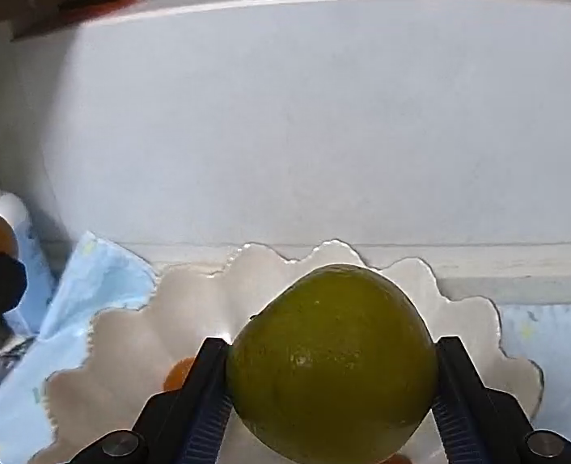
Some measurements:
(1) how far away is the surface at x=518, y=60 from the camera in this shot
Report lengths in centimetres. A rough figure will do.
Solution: roughly 28 cm
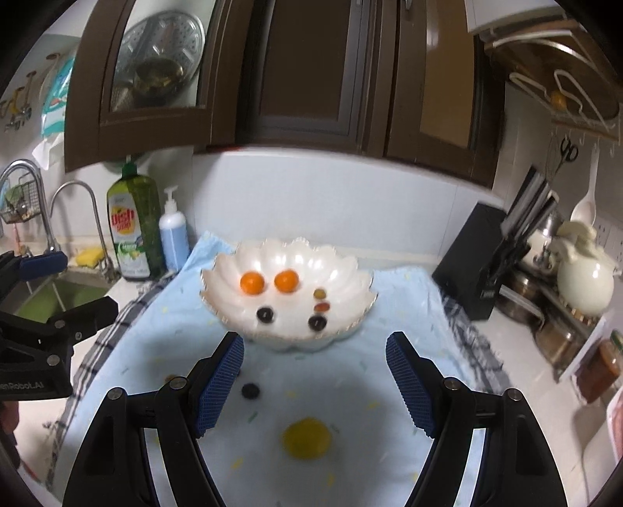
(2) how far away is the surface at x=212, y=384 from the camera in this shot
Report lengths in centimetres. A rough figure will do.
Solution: roughly 8 cm
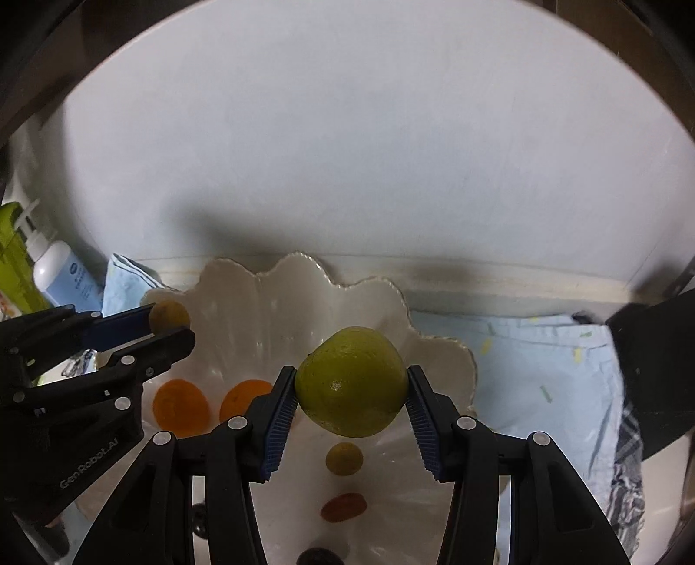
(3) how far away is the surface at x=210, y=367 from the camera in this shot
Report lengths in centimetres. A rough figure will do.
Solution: roughly 18 cm
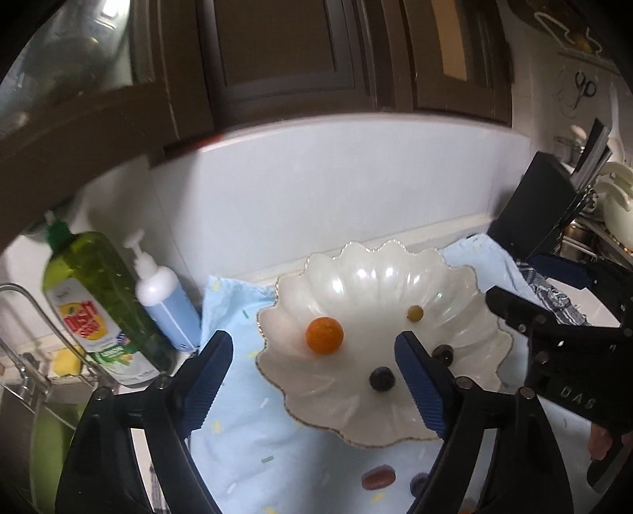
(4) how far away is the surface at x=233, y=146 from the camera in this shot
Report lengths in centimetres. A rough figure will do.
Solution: roughly 24 cm
